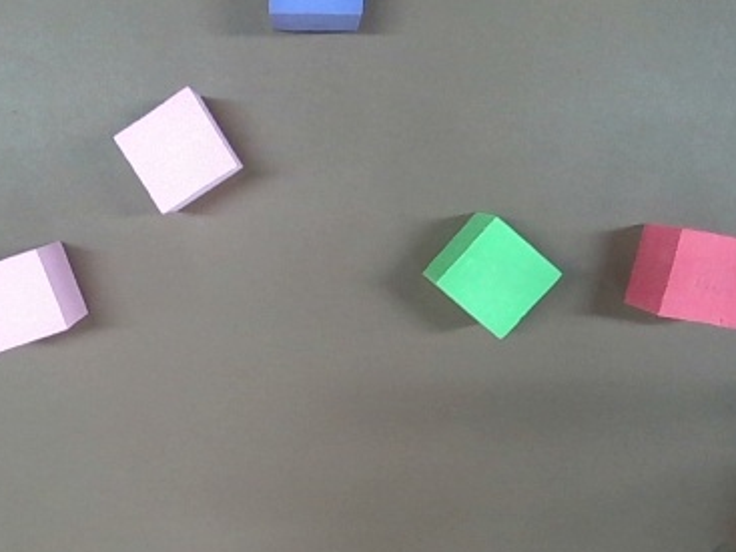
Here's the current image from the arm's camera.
the green block at pixel 490,269 width: 7.2 cm
distance from camera to the pink block at pixel 23,298: 54.3 cm
